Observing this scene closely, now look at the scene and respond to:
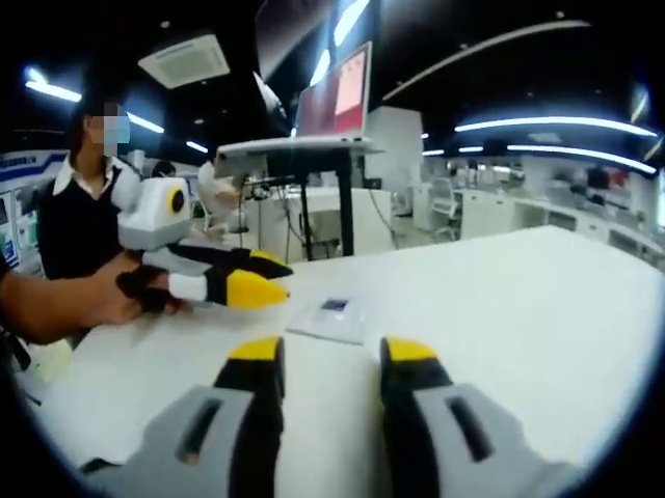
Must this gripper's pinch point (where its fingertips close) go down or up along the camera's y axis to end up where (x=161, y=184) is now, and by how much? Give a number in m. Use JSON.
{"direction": "up", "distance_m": 0.110}

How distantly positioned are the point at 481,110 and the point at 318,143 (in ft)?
16.603

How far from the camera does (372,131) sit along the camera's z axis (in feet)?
12.702

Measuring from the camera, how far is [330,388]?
0.107 metres

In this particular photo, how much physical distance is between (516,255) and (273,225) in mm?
1588

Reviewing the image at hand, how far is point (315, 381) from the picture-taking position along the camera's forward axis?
11.4 cm

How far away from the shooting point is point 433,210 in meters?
3.002

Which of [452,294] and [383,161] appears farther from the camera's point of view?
[383,161]

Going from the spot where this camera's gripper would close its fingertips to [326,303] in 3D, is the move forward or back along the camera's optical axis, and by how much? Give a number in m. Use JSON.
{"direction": "forward", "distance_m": 0.075}

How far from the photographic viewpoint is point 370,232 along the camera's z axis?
1864 mm

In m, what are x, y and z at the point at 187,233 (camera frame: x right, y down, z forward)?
(-0.160, -0.013, 0.205)

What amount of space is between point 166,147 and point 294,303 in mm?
6155

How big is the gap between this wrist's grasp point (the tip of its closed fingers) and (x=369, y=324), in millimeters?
45

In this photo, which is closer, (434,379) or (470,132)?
(434,379)

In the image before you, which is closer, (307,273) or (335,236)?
(307,273)

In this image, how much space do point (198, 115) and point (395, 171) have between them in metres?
4.194

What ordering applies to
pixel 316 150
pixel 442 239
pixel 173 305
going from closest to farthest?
1. pixel 173 305
2. pixel 316 150
3. pixel 442 239

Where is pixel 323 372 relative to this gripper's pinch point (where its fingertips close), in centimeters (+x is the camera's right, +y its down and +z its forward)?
(-1.6, 2.4, -0.8)

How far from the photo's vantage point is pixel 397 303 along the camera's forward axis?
19.3 centimetres

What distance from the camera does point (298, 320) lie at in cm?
17.7

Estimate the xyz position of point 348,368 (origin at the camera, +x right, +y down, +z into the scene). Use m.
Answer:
(0.011, 0.078, 0.122)

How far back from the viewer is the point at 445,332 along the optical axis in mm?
144

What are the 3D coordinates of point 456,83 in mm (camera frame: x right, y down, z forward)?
(2151, -2793, 2511)

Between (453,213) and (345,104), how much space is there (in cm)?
277.5

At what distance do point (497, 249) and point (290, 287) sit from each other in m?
0.354

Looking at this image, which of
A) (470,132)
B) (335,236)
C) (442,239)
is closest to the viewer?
(335,236)

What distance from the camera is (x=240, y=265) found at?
20.5 cm
